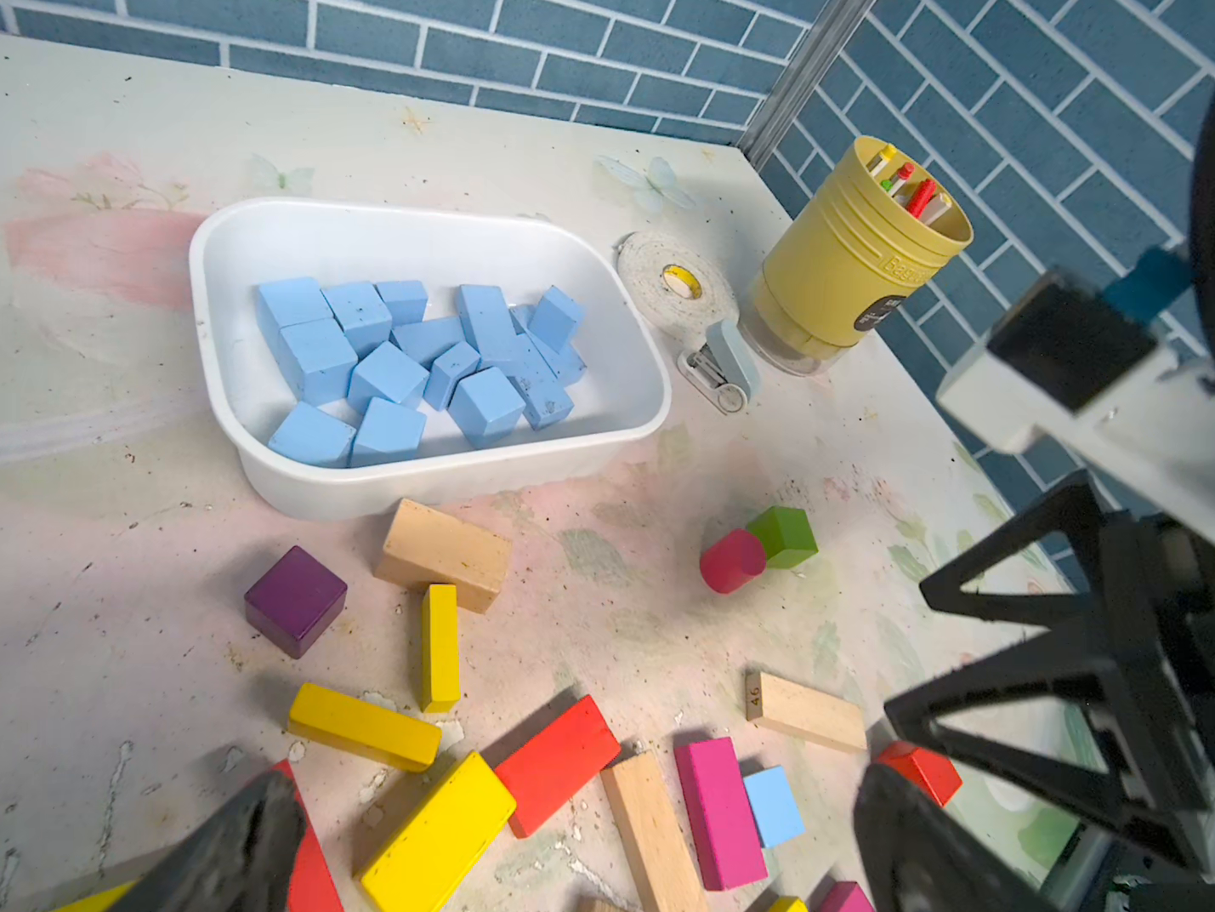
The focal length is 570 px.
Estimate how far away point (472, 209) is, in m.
0.466
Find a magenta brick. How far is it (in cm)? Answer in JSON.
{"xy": [707, 762], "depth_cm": 28.8}
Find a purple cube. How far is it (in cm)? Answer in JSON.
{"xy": [294, 599], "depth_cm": 23.9}
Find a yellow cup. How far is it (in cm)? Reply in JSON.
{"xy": [855, 255], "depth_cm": 43.7}
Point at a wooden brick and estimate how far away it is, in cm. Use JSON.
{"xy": [435, 550], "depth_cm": 27.4}
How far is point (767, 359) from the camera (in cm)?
52.7
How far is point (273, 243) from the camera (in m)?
0.306
